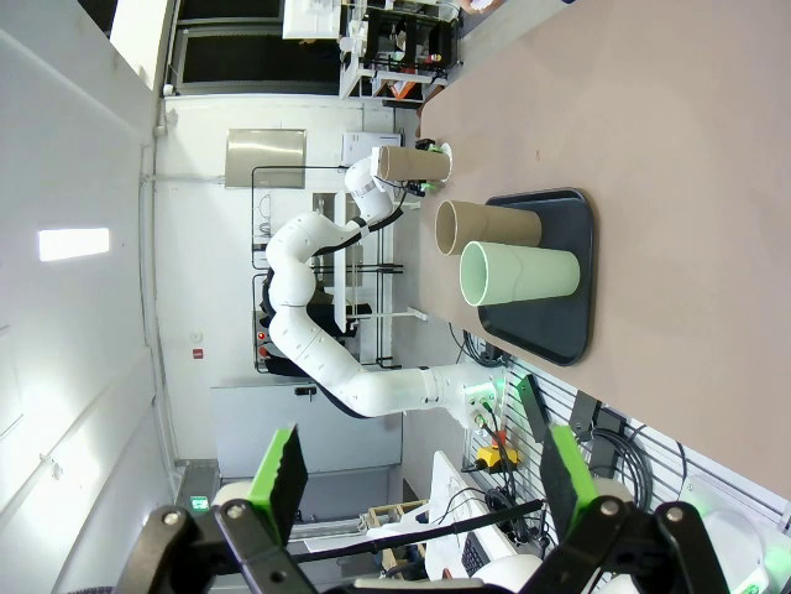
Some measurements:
The direct distance between the mint cup @ [498, 272] and the black tray @ [545, 327] works out to 7.8 inches.
To grasp the mint cup @ [498, 272], the gripper must open about 2.8 inches.
The longest visible dimension of the mint cup @ [498, 272] is 6.8 inches.
